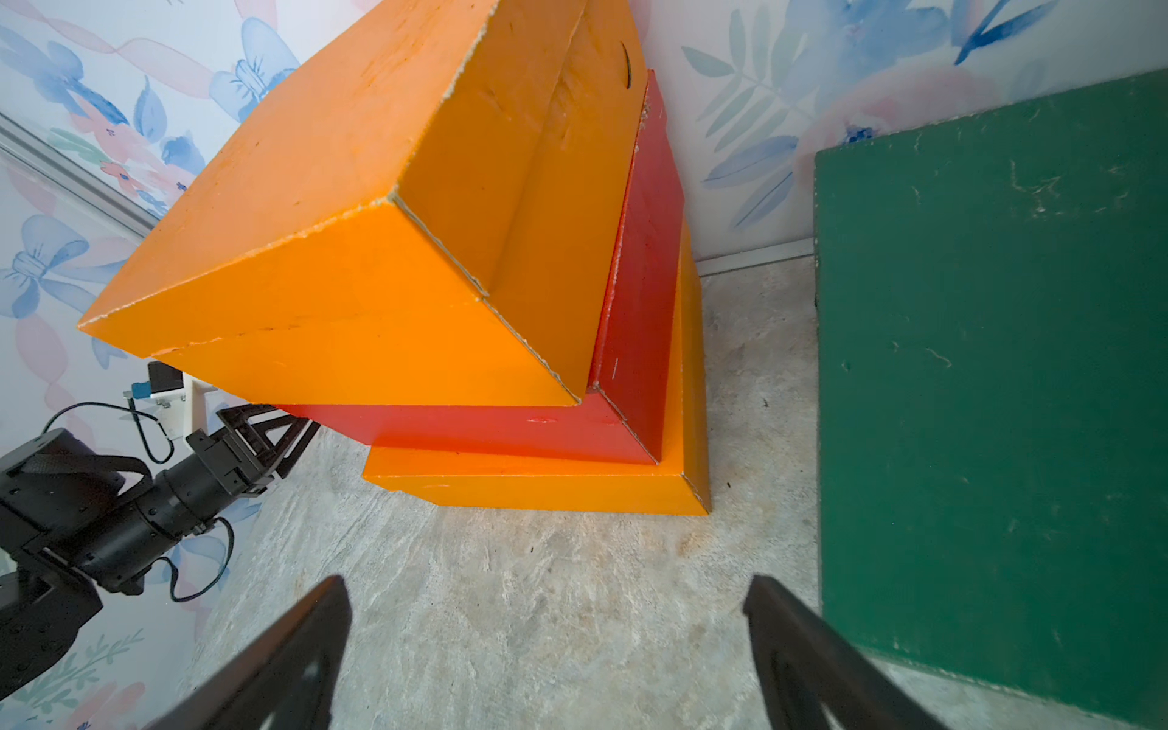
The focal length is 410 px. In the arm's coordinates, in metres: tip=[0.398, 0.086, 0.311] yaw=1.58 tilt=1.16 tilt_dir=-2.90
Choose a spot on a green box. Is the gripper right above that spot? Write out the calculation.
Green box: at (986, 379)
Spot straight below the gripper: (710, 652)
Gap right in the image ≈ 0.170 m
Gap up in the image ≈ 0.111 m
Image right, in the arm's axes = (cos(yaw), sin(yaw)) = (cos(1.58), sin(1.58)) = (-0.009, 1.000)
Image up, in the arm's axes = (-sin(yaw), cos(yaw)) = (-1.000, -0.009)
Move = gap right × image right + gap up × image up = 0.170 × (-0.009, 1.000) + 0.111 × (-1.000, -0.009) = (-0.113, 0.169) m
New position = tip + move = (0.398, 0.086) + (-0.113, 0.169) = (0.285, 0.255) m
Distance to move = √((-0.113)² + 0.169²) = 0.203 m
Lined up (within 0.02 m)? 0.203 ≥ 0.02, so no
